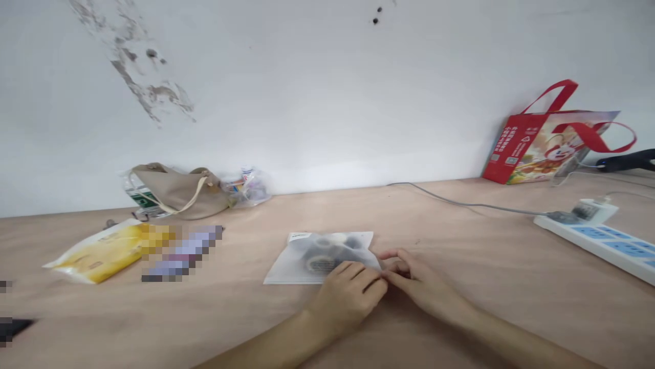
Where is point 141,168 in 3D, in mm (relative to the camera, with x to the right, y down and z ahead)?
(-587, -65, 491)

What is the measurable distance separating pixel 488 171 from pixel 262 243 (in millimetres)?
799

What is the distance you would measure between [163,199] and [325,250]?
50.9cm

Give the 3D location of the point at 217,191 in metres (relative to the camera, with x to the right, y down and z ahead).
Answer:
(-0.376, 0.029, 0.516)

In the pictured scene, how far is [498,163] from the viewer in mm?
537

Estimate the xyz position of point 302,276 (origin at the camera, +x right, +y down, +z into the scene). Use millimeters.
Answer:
(-54, 203, 267)

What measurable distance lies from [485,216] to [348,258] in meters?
0.378

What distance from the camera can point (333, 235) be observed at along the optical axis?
0.339m

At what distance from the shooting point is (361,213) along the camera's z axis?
0.453 metres

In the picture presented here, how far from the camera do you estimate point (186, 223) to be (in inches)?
18.78

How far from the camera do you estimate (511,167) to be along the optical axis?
0.514m

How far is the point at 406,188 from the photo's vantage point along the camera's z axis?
0.585 meters

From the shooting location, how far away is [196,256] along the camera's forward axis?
0.330m

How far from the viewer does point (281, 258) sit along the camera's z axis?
11.83 inches

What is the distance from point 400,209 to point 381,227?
10.9cm

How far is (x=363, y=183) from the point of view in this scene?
64.2cm

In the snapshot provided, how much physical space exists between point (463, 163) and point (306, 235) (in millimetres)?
664
